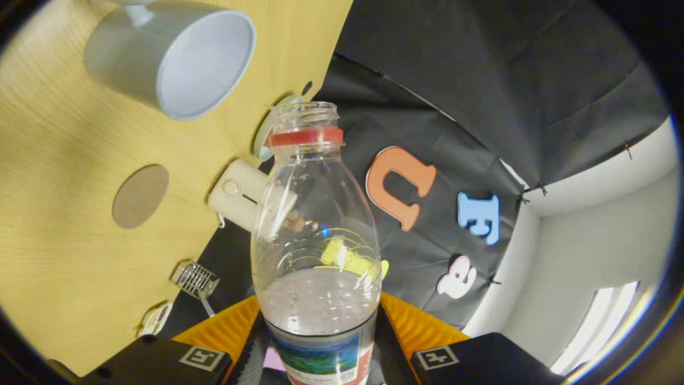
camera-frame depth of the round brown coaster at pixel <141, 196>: 27.3 centimeters
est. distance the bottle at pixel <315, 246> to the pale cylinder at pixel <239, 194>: 41.9 centimeters
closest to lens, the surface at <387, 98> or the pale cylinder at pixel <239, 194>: the pale cylinder at pixel <239, 194>
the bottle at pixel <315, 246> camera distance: 9.1 centimeters
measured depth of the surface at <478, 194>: 120.3 centimeters
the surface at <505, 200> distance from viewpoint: 130.0 centimeters
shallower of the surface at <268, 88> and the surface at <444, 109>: the surface at <268, 88>
